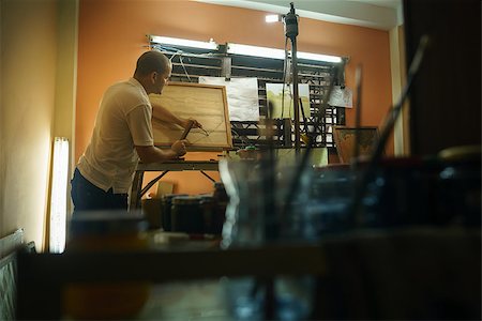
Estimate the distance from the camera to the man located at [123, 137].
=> 3.88 m.
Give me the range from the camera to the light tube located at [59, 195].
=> 4.92 m.
